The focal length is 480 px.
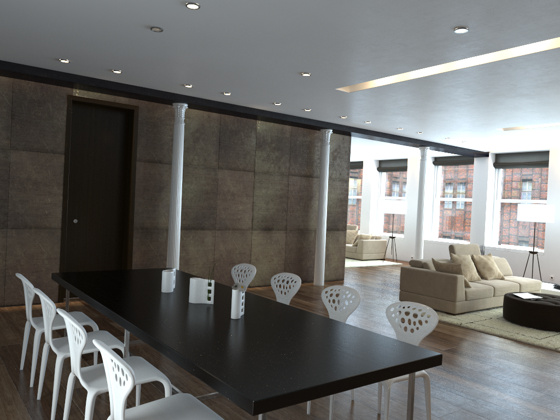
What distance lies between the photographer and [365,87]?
6.21 metres

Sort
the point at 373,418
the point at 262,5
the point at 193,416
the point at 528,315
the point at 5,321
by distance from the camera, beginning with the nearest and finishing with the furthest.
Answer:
the point at 193,416
the point at 373,418
the point at 262,5
the point at 5,321
the point at 528,315

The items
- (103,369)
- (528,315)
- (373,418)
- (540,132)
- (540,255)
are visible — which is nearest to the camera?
(103,369)

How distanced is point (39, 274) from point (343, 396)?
4535mm

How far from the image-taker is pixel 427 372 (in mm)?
4457

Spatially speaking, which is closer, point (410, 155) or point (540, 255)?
point (540, 255)

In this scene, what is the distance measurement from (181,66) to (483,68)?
3292 mm

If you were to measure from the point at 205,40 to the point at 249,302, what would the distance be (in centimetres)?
254

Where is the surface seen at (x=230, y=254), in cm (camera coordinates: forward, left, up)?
(814, 83, -75)

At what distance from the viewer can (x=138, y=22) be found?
4210 mm

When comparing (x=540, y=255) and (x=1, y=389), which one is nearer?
(x=1, y=389)

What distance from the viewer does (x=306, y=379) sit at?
2.08 meters

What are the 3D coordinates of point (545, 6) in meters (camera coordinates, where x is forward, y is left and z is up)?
(3.50, -1.92, 1.47)

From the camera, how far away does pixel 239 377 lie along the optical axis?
2.07 m

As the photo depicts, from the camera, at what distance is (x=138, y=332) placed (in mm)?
2778

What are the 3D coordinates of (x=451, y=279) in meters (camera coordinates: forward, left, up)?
(6.88, -2.44, -0.99)

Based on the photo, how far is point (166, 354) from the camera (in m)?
2.46

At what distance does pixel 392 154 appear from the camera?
13.5 meters

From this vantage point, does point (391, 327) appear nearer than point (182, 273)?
No

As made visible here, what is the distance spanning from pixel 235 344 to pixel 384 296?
6.07 meters

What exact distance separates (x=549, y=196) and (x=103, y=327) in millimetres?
9815

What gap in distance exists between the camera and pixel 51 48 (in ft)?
16.7

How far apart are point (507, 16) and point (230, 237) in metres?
5.47
